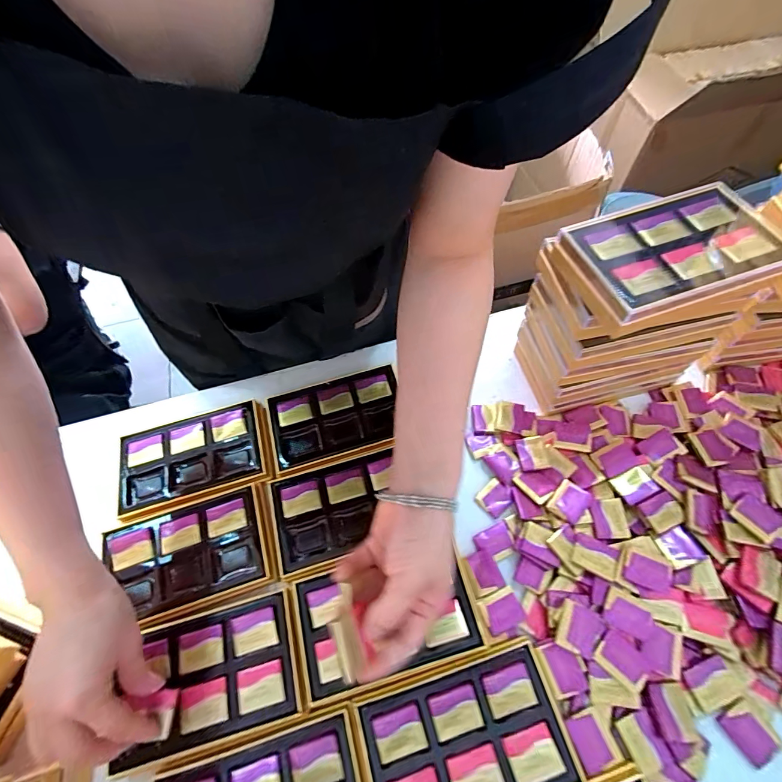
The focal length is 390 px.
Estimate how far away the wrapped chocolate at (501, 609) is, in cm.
38.0
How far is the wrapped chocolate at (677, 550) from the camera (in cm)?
38.5
